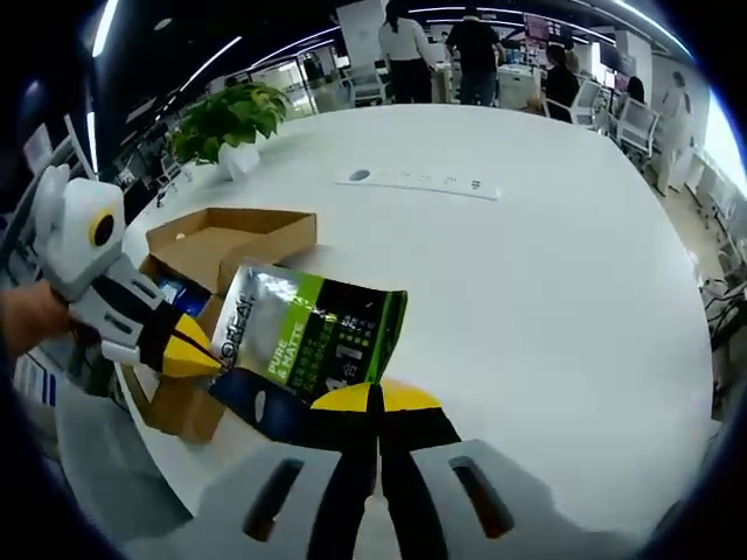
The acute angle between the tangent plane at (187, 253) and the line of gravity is 61 degrees.
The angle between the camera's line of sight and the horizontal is 50 degrees.
